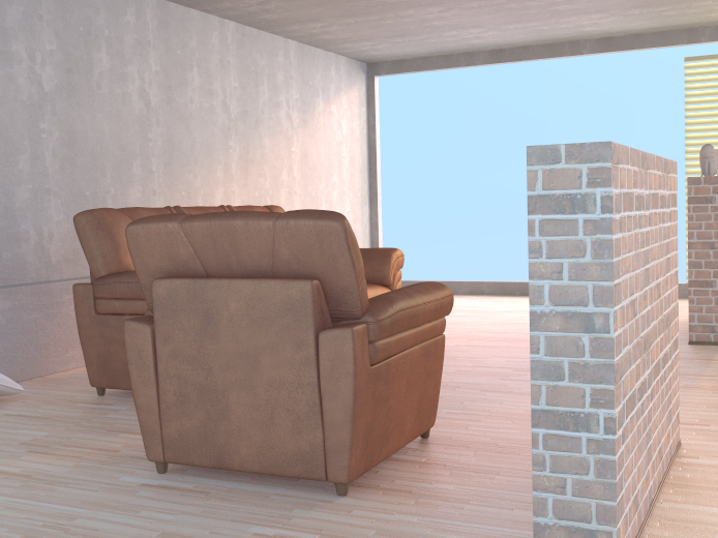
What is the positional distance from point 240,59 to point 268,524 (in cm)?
546

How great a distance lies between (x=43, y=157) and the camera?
18.0ft

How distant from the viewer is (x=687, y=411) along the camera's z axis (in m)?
4.05

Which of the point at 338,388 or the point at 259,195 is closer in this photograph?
the point at 338,388

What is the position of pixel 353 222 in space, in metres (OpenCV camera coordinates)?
(-0.06, -0.48, 9.52)

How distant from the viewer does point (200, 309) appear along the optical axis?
3021 millimetres

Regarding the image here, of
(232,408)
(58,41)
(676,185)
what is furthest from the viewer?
(58,41)

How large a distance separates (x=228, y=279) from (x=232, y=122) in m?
4.63

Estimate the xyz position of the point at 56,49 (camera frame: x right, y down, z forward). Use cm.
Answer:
(-187, -136, 557)

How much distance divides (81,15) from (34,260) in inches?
63.7

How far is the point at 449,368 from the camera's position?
5.22m

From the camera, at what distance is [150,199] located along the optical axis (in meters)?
6.43

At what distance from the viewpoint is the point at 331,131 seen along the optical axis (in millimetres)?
9051

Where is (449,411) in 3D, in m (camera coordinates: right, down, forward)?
(0.40, 0.64, 4.14)

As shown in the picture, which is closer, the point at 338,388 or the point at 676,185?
the point at 338,388

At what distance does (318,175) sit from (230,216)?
587 centimetres

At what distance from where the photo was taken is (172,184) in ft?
21.9

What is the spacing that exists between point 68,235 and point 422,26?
375 centimetres

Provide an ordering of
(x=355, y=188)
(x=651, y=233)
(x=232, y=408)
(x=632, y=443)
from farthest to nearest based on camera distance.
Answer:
(x=355, y=188)
(x=232, y=408)
(x=651, y=233)
(x=632, y=443)

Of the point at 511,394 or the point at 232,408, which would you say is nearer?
the point at 232,408

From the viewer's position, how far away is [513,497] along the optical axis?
2912 millimetres

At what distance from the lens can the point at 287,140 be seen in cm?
823

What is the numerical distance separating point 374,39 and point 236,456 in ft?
19.9
